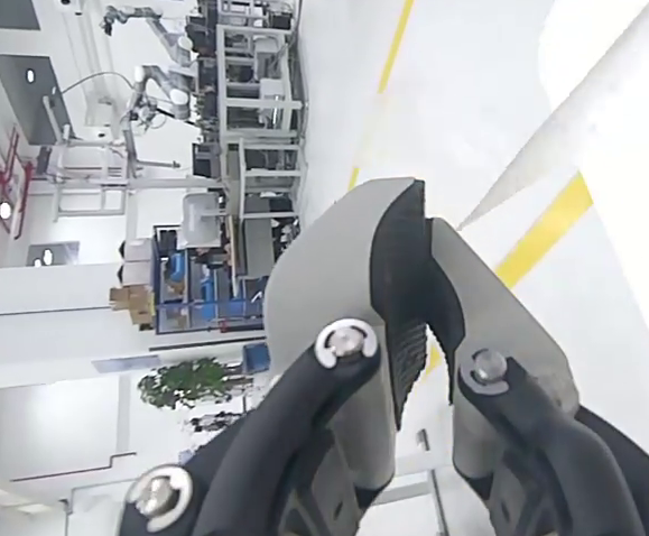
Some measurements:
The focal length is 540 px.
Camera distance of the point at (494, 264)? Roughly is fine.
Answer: 175 centimeters
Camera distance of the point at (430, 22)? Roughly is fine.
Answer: 207 centimeters
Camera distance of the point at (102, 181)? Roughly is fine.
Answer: 554 centimeters
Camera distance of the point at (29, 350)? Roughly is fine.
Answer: 564 centimeters
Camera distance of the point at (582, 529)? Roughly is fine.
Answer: 6 centimeters
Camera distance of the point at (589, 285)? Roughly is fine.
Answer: 130 centimeters
